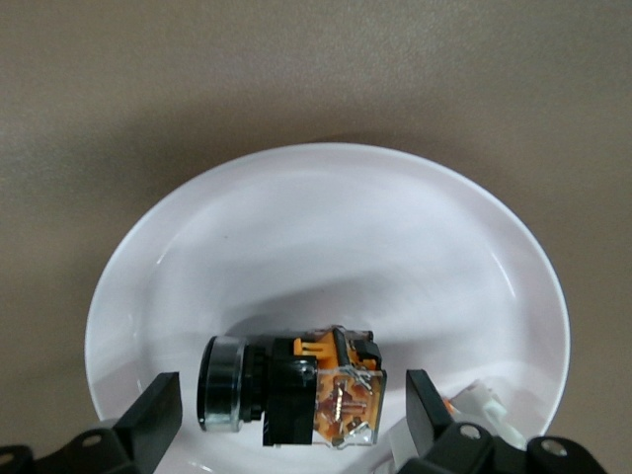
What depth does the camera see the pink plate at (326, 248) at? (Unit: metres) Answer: 0.149 m
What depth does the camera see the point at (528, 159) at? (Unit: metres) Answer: 0.142 m
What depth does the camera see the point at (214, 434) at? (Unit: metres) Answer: 0.175 m
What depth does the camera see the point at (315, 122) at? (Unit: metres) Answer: 0.137 m
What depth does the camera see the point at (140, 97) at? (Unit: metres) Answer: 0.132 m
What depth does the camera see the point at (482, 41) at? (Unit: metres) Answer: 0.128 m
